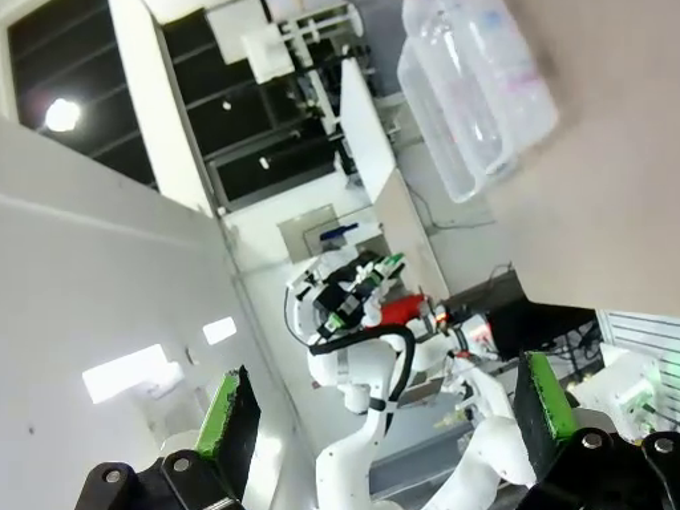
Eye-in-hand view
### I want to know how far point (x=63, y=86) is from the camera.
about 4.71 metres

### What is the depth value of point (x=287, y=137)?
about 5.69 metres

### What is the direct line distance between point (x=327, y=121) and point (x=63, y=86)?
about 3.19 metres

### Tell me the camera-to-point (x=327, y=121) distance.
about 5.49 metres

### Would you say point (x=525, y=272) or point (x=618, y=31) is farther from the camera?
point (x=525, y=272)

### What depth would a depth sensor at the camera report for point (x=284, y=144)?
about 5.71 metres

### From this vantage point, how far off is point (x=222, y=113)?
about 5.63 metres

